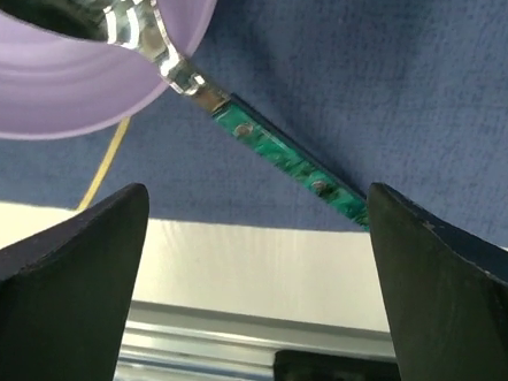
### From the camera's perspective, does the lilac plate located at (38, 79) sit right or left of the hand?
left

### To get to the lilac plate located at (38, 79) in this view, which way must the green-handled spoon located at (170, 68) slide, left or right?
left

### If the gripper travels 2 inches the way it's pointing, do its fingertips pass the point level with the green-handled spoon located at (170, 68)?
yes

